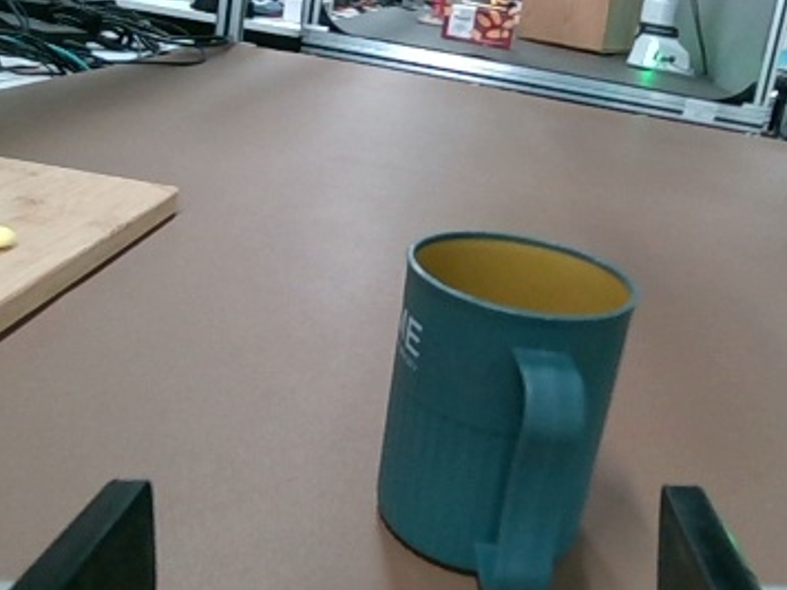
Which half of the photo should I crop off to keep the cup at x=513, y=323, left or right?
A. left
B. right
A. left
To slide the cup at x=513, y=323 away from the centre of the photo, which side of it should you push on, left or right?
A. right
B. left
B. left
